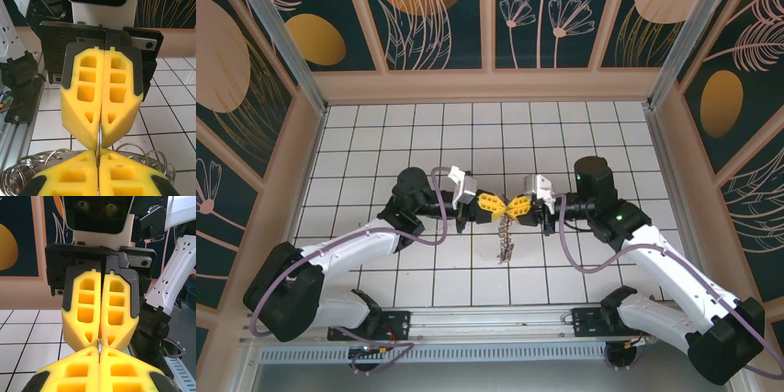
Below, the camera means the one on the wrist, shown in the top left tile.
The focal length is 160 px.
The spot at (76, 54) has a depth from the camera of 108 mm.
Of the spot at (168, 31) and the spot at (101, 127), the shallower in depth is the spot at (101, 127).
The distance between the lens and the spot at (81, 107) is 90 mm.
